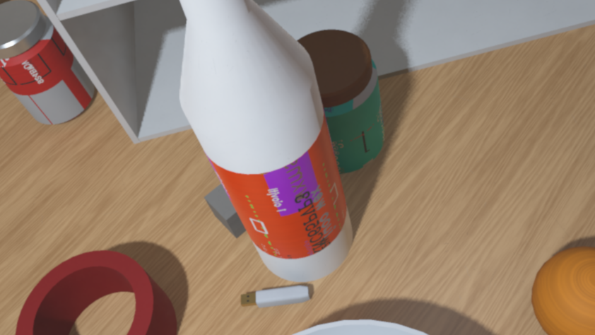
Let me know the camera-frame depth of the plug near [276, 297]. Depth: 45.9 centimetres.
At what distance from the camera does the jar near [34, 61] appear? Looks like 55.0 centimetres.
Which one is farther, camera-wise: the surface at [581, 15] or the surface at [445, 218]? It would be the surface at [581, 15].
